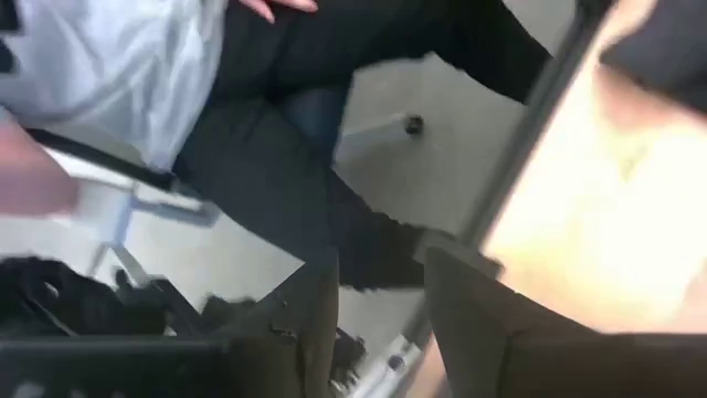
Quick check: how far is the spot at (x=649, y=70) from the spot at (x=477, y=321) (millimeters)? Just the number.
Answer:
239
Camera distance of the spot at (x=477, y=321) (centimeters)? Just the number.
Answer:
7.2
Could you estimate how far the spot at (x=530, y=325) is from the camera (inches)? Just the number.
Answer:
2.4
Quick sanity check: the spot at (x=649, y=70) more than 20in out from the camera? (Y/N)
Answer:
N
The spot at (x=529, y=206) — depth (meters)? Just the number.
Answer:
0.255
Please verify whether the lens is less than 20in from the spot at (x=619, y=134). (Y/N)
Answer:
Y
